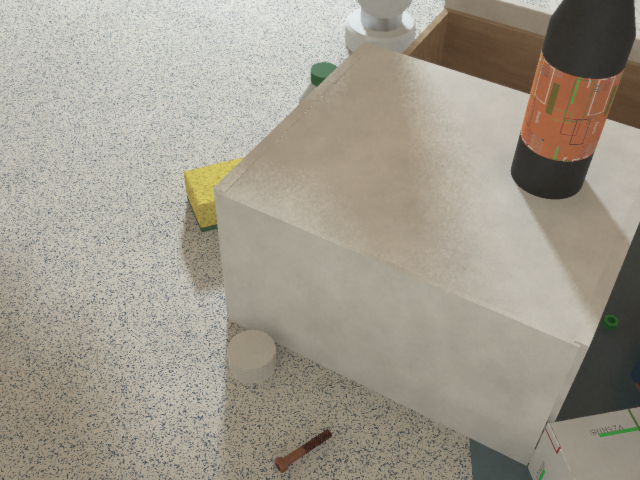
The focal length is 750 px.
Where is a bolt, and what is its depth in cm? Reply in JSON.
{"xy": [301, 451], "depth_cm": 62.2}
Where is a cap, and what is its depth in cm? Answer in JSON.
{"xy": [251, 356], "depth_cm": 67.2}
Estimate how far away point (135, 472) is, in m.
0.617
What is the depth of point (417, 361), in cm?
61.3
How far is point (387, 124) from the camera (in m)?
0.678
